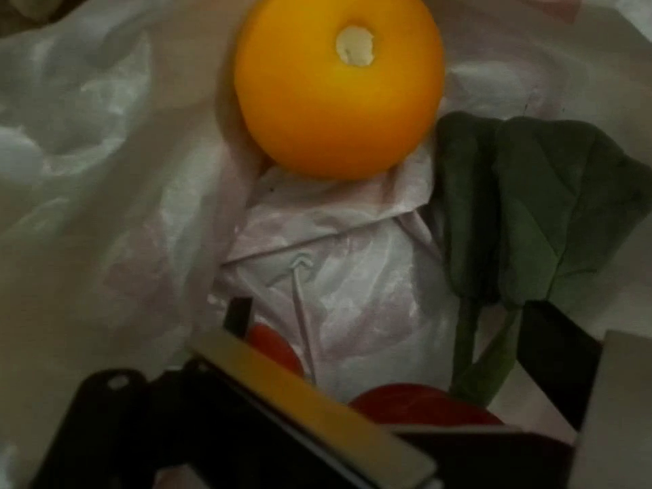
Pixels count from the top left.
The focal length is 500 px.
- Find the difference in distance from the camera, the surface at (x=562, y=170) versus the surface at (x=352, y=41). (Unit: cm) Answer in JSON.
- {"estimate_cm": 3.4}
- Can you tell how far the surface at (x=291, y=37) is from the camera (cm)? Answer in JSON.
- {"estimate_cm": 15.5}
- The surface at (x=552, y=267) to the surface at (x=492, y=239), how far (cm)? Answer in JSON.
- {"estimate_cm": 2.3}
